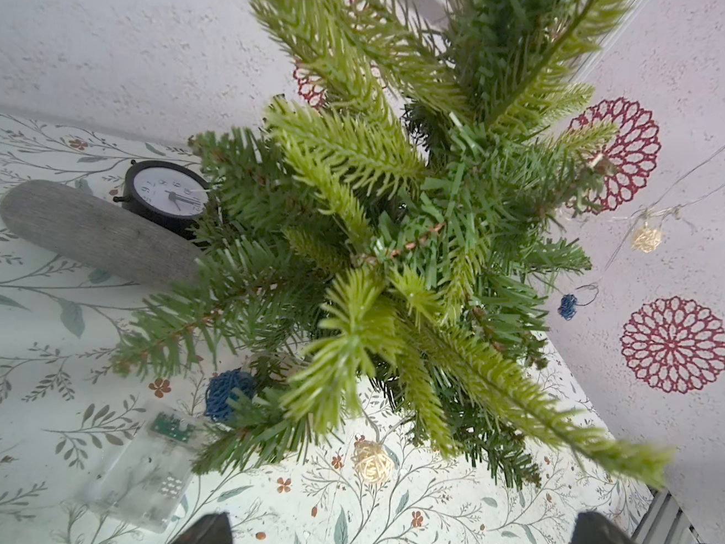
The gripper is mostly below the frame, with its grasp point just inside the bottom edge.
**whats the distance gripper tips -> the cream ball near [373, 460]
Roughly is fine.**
12 in

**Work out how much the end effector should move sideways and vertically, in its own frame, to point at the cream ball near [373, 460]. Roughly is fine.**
2 in left; 8 in down

